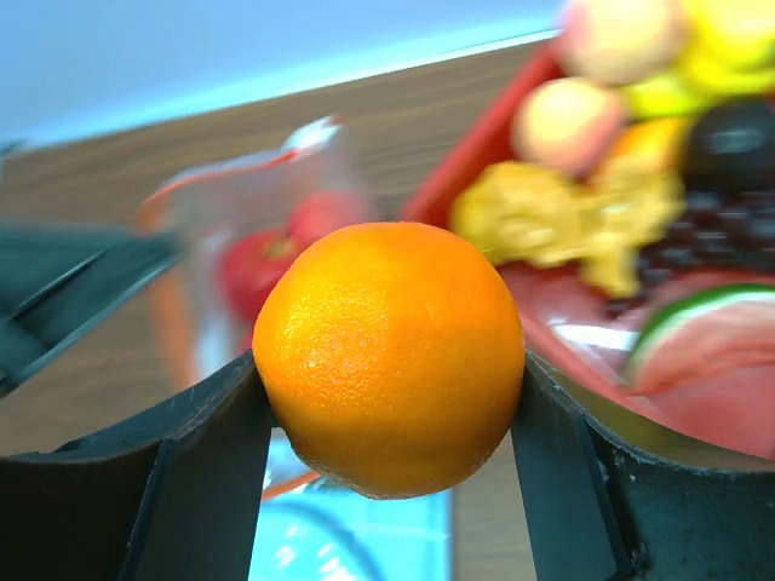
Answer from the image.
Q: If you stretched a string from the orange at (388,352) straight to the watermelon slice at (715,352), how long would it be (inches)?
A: 13.0 inches
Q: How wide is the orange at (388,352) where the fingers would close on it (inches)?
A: 2.7 inches
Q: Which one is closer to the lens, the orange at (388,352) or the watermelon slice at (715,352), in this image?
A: The orange
